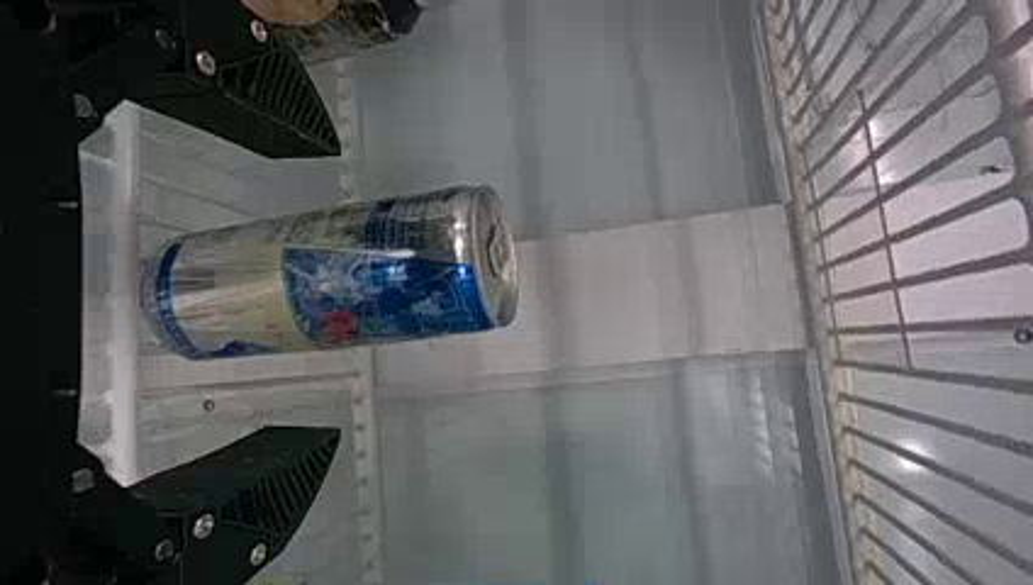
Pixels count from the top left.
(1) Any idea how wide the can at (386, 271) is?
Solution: 4.8 centimeters.
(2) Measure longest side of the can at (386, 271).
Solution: 13.9 centimeters.
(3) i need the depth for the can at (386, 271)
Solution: 17.2 centimeters.
